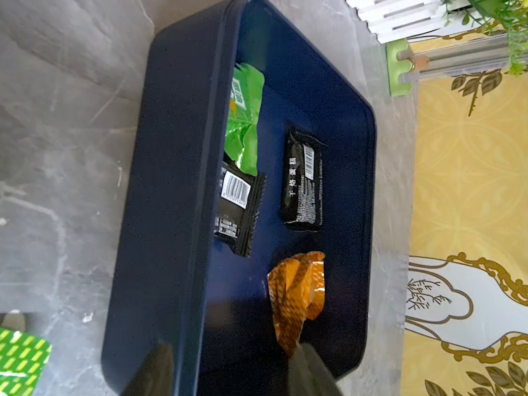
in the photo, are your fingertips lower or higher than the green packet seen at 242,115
lower
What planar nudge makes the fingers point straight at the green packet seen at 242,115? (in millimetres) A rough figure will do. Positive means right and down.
+10, -26
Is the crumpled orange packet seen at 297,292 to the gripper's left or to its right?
right
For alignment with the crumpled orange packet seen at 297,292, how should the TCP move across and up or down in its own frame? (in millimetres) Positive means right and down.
+51, +92
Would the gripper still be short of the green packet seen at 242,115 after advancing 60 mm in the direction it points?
yes
